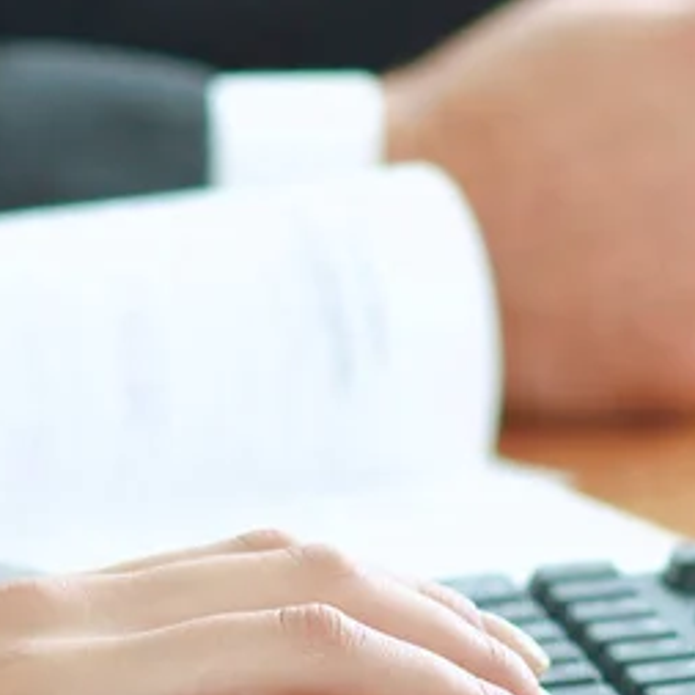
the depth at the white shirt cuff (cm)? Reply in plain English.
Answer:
85.3 cm from the camera.
